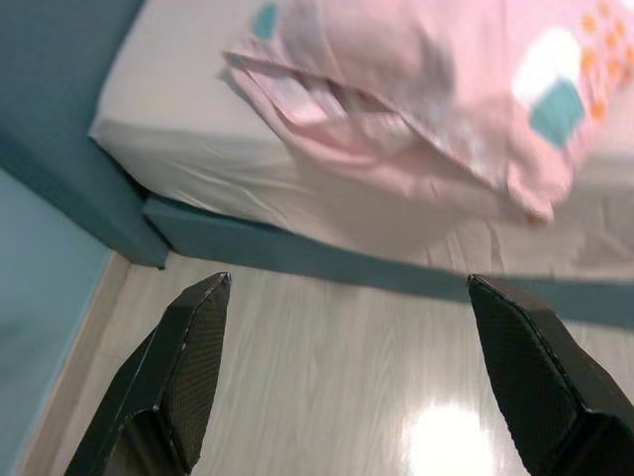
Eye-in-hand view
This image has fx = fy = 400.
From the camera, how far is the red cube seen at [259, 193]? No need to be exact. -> This image doesn't seem to have a red cube in it.
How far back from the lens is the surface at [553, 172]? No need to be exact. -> 34 cm.
